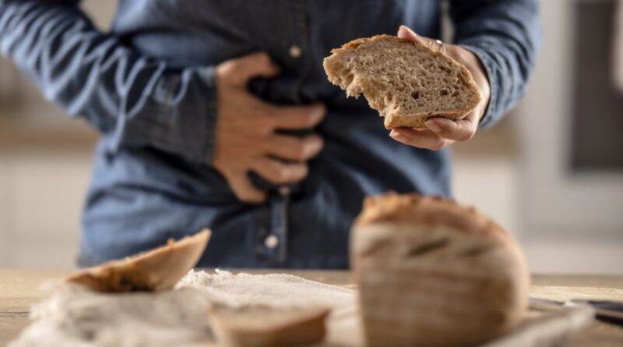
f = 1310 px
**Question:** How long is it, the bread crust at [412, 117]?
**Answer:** 13.0 cm

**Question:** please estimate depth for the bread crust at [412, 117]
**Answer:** 110.9 cm

